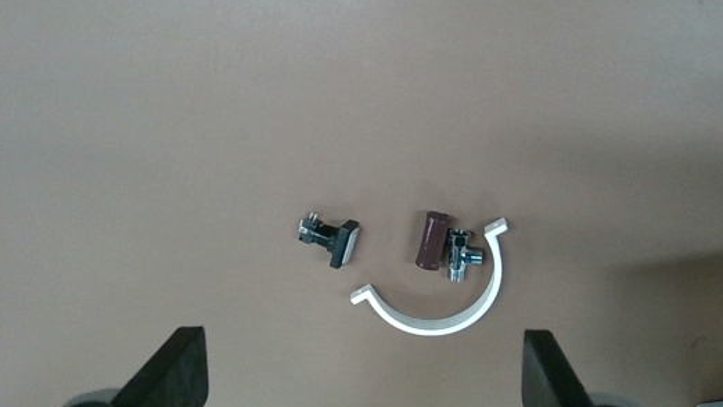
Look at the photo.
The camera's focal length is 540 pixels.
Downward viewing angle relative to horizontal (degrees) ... 72°
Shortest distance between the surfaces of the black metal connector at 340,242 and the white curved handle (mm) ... 39 mm
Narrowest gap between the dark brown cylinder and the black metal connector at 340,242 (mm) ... 70 mm
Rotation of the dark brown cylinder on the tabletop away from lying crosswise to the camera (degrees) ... 76°
